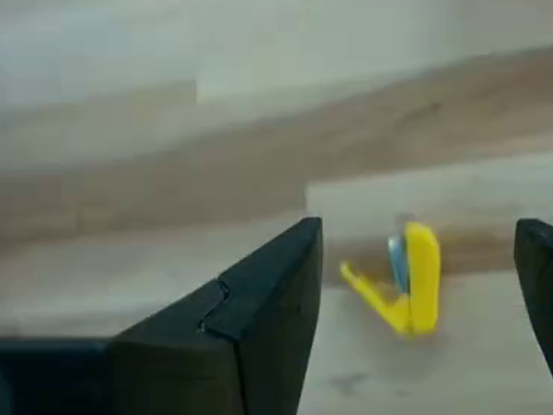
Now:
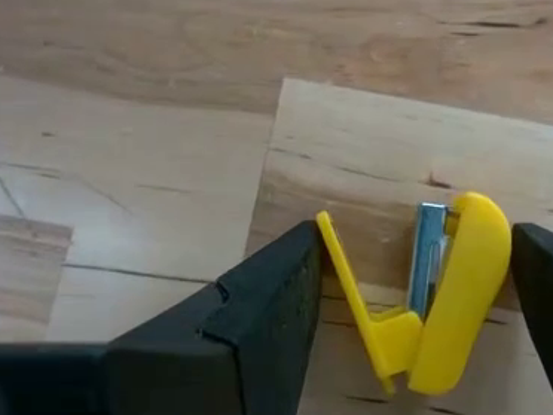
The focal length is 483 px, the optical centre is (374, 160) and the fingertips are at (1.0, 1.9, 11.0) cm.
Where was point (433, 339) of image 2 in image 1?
[416, 306]
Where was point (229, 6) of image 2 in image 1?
[267, 154]
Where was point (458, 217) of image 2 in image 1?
[406, 239]
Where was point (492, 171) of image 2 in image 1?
[432, 201]
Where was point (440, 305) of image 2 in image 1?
[414, 288]
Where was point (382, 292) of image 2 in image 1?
[389, 288]
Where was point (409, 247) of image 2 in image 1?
[390, 261]
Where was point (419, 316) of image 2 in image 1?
[407, 296]
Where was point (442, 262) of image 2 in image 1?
[407, 266]
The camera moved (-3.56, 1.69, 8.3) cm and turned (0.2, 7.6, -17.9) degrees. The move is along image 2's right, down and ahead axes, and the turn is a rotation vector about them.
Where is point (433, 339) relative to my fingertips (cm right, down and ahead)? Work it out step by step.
Same point in image 1: (416, 306)
Lens distortion: small
With the camera's turn undone = (416, 306) rotated by (-0.2, -7.6, 17.9) degrees = (305, 304)
Shift in x = 305 − 433 = -128 px
Pixels from centre = 305 − 374 = -69 px
Depth = (focal length × move right − pixels from centre × move ahead) ÷ shift = (483 × (-3.56) − (-69) × 8.3) ÷ (-128) = (-1719.48 − (-572.7)) ÷ (-128) = -1146.78 ÷ (-128) = 9.0 cm
Right of the camera = (x − centre x) × depth ÷ focal length = (433 − 374) × 9.0 ÷ 483 = 1.1 cm
Down from the camera = (y − centre y) × depth ÷ focal length = (339 − 160) × 9.0 ÷ 483 = 3.3 cm
Offset = (right, down, depth) − fingertips = (1.1, 3.3, 9.0) − (1.0, 1.9, 11.0) = (0.1, 1.4, -2.0) cm
If I closed now, would that point be between the fingertips? yes
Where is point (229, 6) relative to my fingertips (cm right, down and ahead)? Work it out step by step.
Same point in image 1: (267, 154)
Lens distortion: small
With the camera's turn undone = (267, 154) rotated by (-0.2, -7.6, 17.9) degrees = (206, 111)
Shift in y = 111 − 6 = 105 px
Pixels from centre = 111 − 160 = -49 px
Depth = (focal length × move down − pixels from centre × move ahead) ÷ shift = (483 × 1.69 − (-49) × 8.3) ÷ 105 = (816.27 − (-406.7)) ÷ 105 = 1222.97 ÷ 105 = 11.6 cm
Right of the camera = (x − centre x) × depth ÷ focal length = (229 − 374) × 11.6 ÷ 483 = -3.5 cm
Down from the camera = (y − centre y) × depth ÷ focal length = (6 − 160) × 11.6 ÷ 483 = -3.7 cm
Offset = (right, down, depth) − fingertips = (-3.5, -3.7, 11.6) − (1.0, 1.9, 11.0) = (-4.5, -5.6, 0.6) cm
If I closed now, would that point be between the fingertips? no
